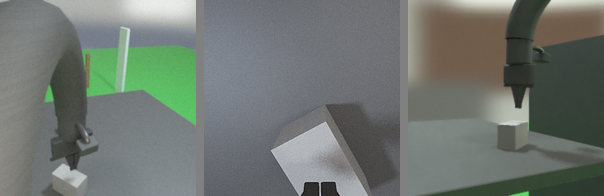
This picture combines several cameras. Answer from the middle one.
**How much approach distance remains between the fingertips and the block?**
About 3.7cm

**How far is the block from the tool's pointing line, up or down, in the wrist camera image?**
Up by 0.3cm

